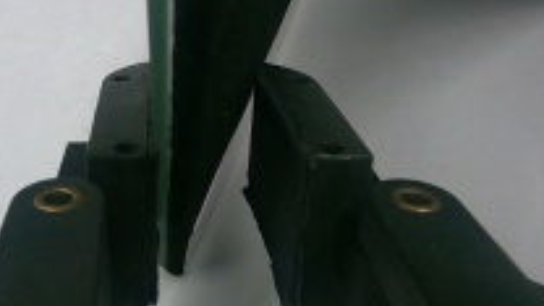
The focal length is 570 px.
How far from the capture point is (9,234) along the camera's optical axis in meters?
0.066

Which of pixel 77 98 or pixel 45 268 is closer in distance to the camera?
pixel 45 268

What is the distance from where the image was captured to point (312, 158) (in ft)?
0.267

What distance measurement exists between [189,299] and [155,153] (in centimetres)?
4.6

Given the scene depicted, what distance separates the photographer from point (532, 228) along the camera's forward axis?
124 mm

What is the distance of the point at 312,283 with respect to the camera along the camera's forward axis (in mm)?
88

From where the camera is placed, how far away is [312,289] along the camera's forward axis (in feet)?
0.292

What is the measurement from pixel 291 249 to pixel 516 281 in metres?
0.031

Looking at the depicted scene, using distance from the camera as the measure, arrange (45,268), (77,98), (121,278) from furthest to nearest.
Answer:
(77,98), (121,278), (45,268)

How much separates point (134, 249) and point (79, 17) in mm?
103

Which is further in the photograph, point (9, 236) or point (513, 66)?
point (513, 66)

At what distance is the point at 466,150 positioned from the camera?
13.3cm

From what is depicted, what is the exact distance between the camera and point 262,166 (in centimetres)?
10.1

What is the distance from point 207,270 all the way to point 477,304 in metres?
0.068

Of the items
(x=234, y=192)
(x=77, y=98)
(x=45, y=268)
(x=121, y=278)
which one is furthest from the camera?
(x=77, y=98)

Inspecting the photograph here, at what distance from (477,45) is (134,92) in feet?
0.293

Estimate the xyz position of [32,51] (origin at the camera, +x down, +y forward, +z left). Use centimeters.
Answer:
(-3.0, 15.6, 7.0)

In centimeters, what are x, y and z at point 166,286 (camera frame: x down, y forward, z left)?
(2.9, 12.0, 2.3)

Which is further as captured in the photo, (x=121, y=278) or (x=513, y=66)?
(x=513, y=66)

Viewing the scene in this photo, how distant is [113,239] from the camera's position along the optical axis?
0.268 feet

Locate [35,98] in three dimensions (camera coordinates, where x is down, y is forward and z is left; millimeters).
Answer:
(-15, 148, 65)

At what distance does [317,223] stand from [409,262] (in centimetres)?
1.8

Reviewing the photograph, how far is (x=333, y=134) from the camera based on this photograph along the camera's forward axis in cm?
8.8
